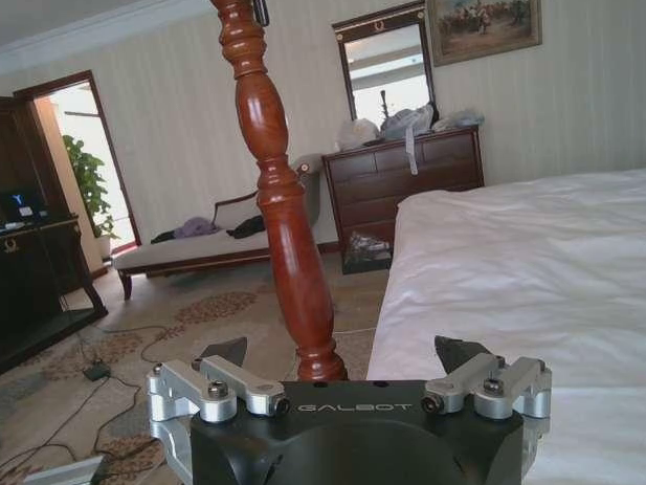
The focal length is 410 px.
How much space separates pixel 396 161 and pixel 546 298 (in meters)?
2.65

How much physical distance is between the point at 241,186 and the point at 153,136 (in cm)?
99.3

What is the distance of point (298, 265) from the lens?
725 millimetres

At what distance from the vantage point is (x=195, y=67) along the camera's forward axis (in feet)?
12.28

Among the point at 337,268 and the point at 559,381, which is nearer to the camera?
the point at 559,381

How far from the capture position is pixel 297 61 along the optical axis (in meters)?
3.56

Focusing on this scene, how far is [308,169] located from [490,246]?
2273 mm

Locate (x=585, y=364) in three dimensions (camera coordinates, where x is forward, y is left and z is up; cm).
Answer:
(40.7, -26.1, -12.1)

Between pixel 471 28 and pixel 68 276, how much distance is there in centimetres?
418.3

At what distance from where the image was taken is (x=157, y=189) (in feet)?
13.38

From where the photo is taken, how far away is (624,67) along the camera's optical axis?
3.14 metres

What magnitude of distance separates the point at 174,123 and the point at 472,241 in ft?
11.92

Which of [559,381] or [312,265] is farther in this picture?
[312,265]

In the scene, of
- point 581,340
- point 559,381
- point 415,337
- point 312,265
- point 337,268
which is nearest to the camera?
point 559,381

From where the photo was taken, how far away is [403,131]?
10.247 ft

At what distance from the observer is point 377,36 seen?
336.4 centimetres

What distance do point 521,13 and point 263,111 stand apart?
3355 millimetres

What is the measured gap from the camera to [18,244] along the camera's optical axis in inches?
102.85

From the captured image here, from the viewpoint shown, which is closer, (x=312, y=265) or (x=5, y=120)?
(x=312, y=265)

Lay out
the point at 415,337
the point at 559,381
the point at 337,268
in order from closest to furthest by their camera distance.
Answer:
the point at 559,381, the point at 415,337, the point at 337,268

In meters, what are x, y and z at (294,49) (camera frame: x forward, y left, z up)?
(3.546, 0.242, 1.647)

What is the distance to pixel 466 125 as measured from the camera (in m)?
2.99

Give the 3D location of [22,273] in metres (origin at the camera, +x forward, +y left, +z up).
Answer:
(2.751, 2.033, -0.213)
